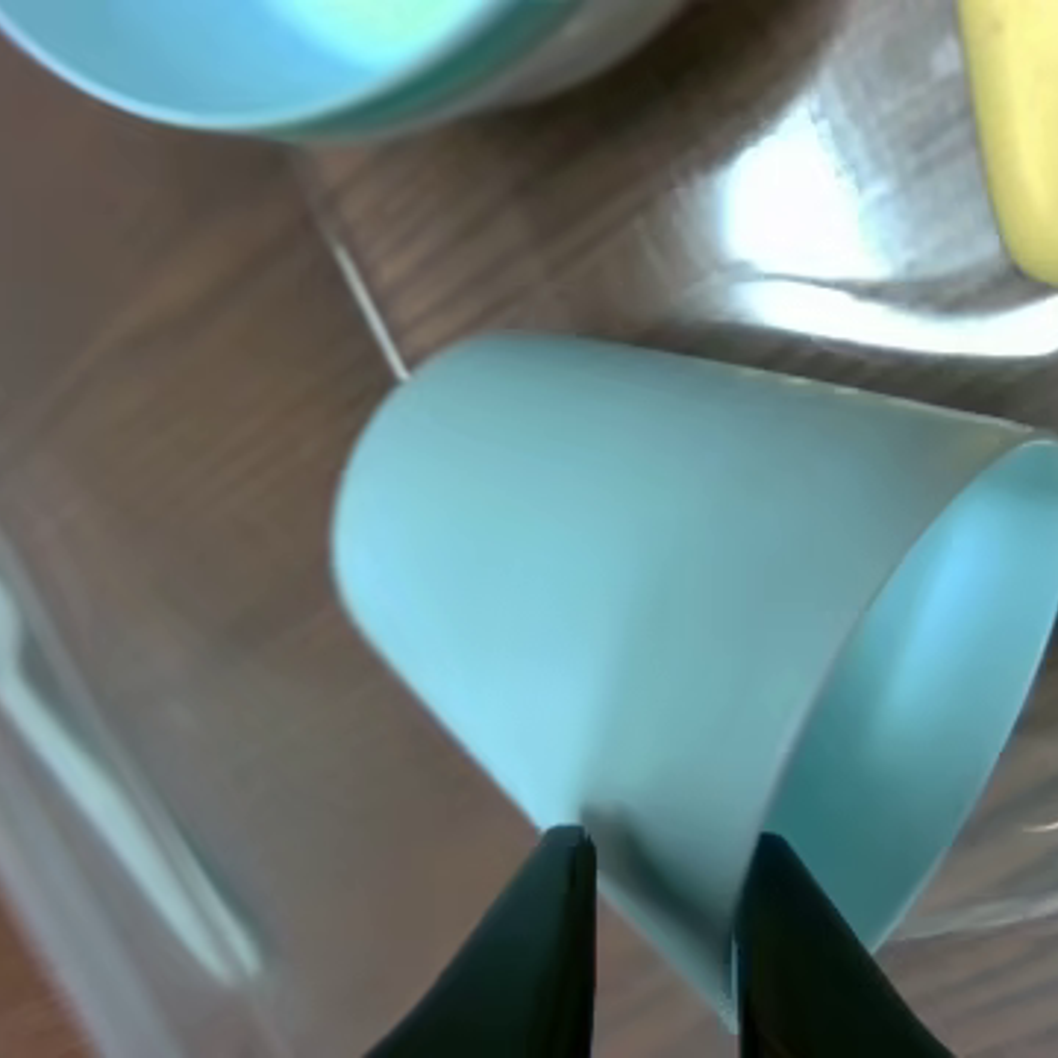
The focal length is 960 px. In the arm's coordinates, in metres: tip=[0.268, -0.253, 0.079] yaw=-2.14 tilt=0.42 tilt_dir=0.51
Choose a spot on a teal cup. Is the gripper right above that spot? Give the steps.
Teal cup: at (706, 568)
Where the gripper would land: (664, 869)
Gap right in the image ~ 0.001 m
Gap up in the image ~ 0.029 m
Image right, in the arm's axes = (cos(yaw), sin(yaw)) = (cos(-2.14), sin(-2.14)) = (-0.539, -0.842)
Image up, in the arm's axes = (-sin(yaw), cos(yaw)) = (0.842, -0.539)
Move = gap right * image right + gap up * image up = 0.001 * (-0.539, -0.842) + 0.029 * (0.842, -0.539) = (0.024, -0.016) m
Goal = tip + move = (0.268, -0.253) + (0.024, -0.016) = (0.292, -0.269) m
Distance to move = sqrt(0.024**2 + (-0.016)**2) = 0.029 m
Lined up (within 0.02 m)? 0.029 >= 0.02, so no
